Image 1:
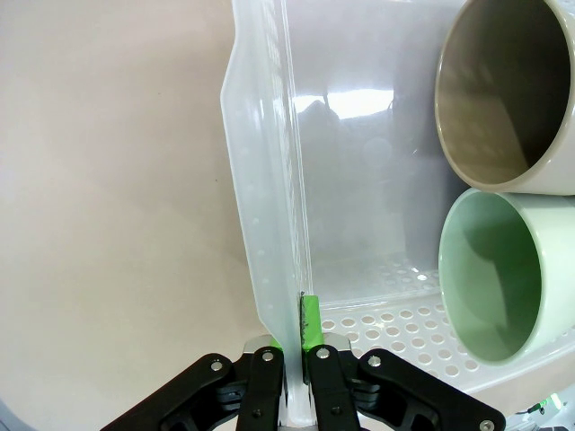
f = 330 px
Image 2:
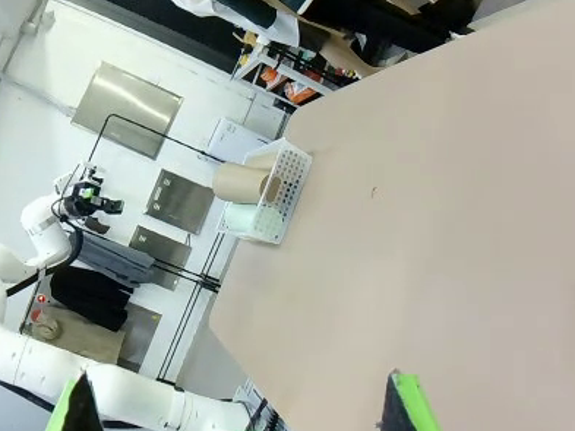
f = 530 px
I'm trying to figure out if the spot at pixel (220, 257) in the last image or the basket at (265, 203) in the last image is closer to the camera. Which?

basket at (265, 203) in the last image

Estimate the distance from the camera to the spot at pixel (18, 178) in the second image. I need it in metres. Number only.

4.029

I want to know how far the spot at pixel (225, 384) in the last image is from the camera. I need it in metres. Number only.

3.349

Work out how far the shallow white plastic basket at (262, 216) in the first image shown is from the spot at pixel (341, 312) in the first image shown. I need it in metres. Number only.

0.131

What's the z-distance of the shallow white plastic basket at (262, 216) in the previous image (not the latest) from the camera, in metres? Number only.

0.086

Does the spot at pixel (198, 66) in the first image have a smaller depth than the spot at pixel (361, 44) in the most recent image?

Yes

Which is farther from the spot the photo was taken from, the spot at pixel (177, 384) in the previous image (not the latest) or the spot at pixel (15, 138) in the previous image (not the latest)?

spot at pixel (15, 138) in the previous image (not the latest)

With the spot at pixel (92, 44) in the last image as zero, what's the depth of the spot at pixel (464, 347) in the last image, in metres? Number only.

-3.711

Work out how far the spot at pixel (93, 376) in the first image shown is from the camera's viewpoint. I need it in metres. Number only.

0.224

